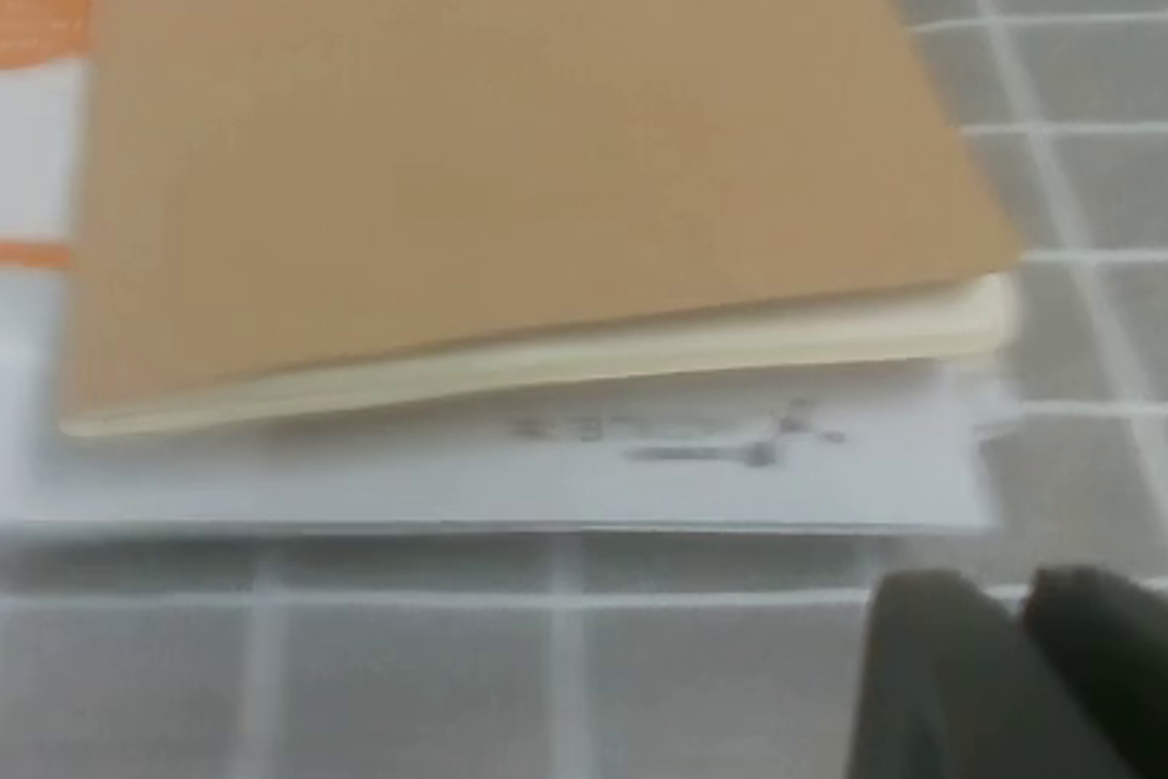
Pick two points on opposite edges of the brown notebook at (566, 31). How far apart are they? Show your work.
Physical span: about 13.7 cm
Opposite edges: (94, 77), (886, 0)
Span in pixels = sqrt((886 - 94)^2 + (77 - 0)^2) = 796 px
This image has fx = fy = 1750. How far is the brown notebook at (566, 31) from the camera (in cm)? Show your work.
Depth = focal length * physical span / span in pixels = 1750 * 13.7 / 796 = 30.1 cm
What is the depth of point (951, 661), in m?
0.093
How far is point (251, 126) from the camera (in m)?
0.299
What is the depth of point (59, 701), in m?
0.275
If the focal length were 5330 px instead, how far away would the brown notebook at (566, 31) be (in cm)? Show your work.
Depth = focal length * physical span / span in pixels = 5330 * 13.7 / 796 = 91.7 cm
